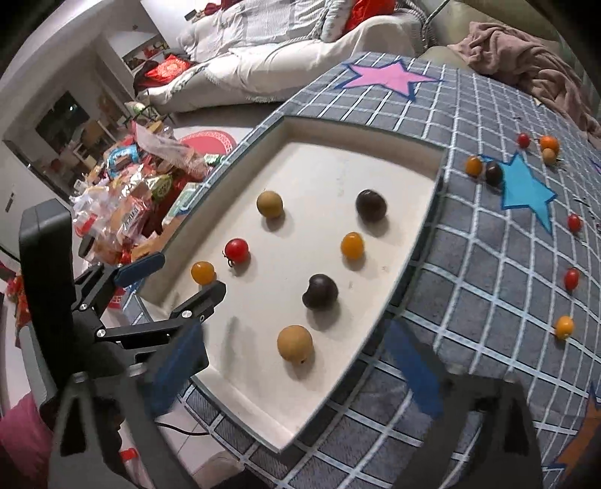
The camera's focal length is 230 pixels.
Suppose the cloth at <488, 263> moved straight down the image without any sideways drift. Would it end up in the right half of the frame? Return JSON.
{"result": "yes"}

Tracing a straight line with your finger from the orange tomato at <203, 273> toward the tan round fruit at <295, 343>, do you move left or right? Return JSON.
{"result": "right"}

